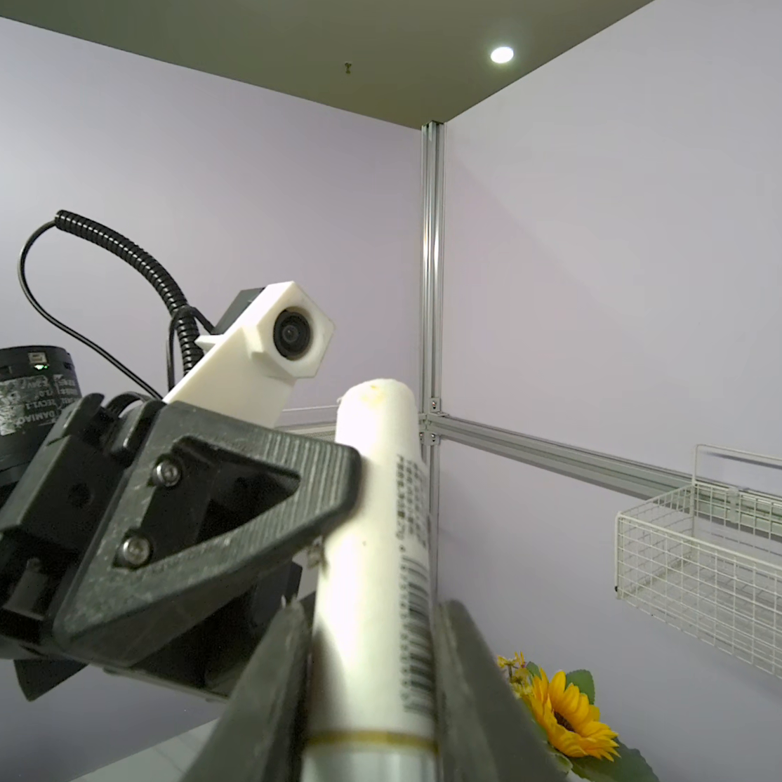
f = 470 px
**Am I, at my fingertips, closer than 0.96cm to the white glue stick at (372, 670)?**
no

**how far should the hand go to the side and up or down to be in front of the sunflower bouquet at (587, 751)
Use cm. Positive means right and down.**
16.9, 32.7

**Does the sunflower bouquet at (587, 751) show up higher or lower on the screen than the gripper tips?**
lower

